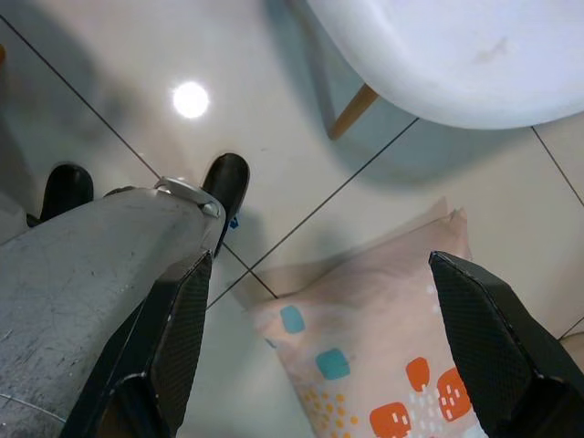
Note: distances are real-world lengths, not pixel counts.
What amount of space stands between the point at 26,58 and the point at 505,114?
0.687 meters

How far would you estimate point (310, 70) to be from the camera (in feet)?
2.093

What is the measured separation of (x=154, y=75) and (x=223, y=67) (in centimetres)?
11.2

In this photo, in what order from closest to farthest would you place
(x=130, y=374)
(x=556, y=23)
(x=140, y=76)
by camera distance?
(x=130, y=374), (x=556, y=23), (x=140, y=76)

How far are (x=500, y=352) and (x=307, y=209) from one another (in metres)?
0.605

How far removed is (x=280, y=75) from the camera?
630mm

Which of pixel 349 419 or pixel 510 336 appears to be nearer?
pixel 510 336

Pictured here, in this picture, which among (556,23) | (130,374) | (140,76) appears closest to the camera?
(130,374)

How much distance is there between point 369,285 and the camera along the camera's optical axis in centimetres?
69.5

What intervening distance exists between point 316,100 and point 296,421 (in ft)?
1.962

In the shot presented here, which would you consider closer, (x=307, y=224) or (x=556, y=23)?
(x=556, y=23)

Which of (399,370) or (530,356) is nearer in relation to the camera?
(530,356)

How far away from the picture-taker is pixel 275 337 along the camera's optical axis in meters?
0.693

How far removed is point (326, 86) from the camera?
2.116 ft

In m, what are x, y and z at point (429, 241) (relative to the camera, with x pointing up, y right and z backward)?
(-0.051, 0.256, -0.693)

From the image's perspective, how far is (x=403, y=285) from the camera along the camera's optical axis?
27.53 inches

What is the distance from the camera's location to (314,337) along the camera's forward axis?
692 millimetres

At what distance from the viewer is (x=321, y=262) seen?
0.691 meters

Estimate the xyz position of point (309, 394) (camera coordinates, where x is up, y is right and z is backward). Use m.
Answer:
(-0.344, 0.034, -0.704)

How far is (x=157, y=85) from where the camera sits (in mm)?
612

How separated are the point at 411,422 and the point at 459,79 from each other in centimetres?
63.6

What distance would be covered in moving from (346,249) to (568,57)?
19.04 inches

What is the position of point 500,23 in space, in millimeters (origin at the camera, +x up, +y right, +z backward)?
(123, 135, -240)
